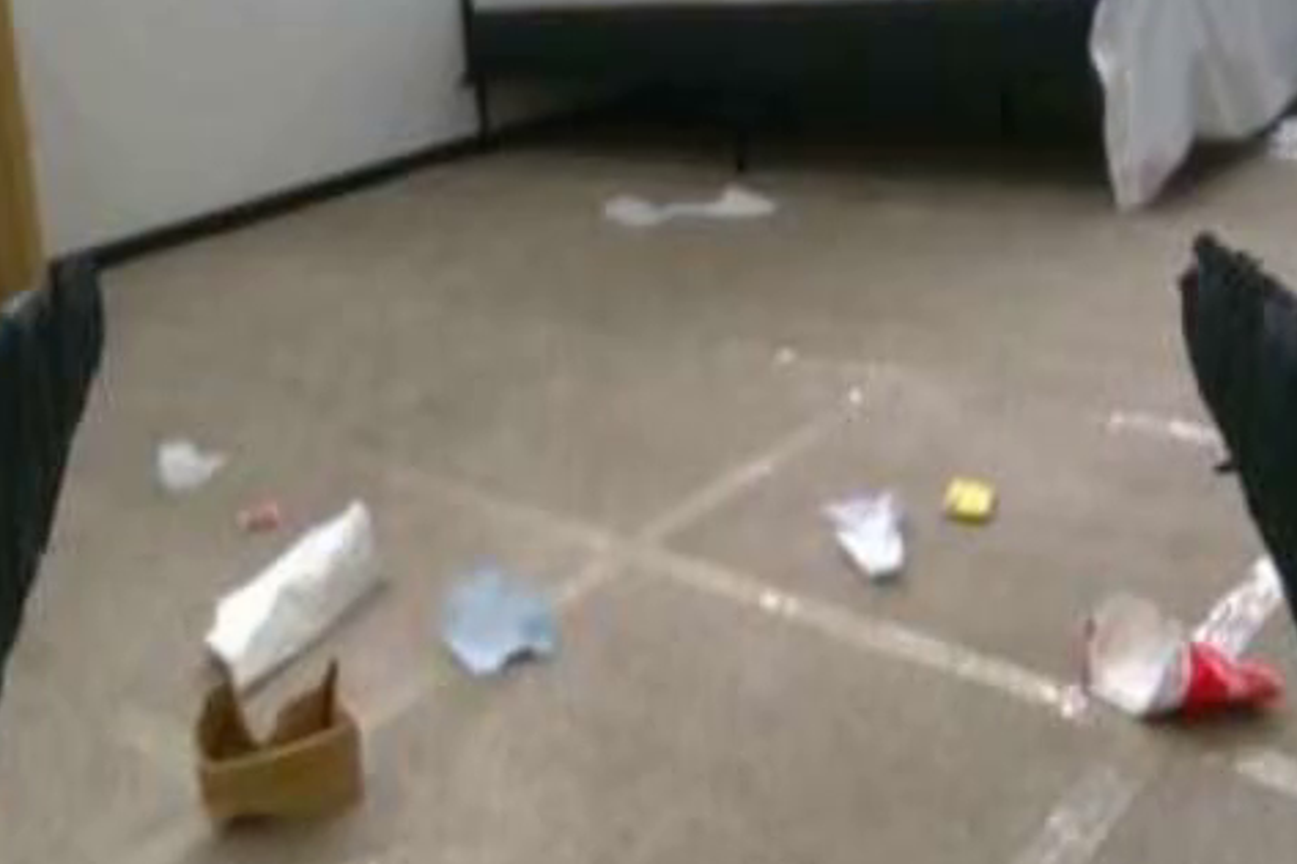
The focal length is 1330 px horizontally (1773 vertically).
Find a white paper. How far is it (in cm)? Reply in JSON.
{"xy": [261, 624], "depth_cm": 139.2}
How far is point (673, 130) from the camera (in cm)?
382.7
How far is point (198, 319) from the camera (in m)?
2.67
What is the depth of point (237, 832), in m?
1.15
